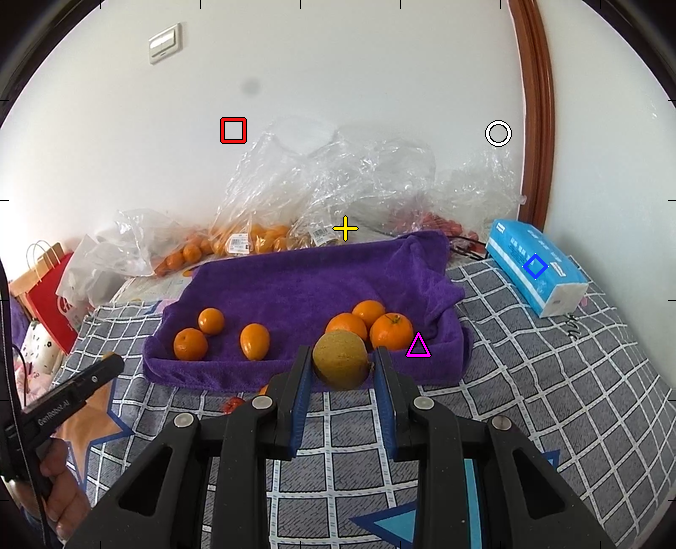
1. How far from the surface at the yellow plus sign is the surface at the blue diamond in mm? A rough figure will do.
around 280 mm
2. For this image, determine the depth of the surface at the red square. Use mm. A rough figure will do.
around 419 mm
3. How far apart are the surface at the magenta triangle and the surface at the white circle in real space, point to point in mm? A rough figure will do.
around 506 mm
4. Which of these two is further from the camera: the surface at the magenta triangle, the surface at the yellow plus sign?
the surface at the yellow plus sign
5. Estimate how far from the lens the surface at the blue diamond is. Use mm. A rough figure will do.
around 255 mm
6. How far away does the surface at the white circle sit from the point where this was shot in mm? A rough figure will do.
around 421 mm
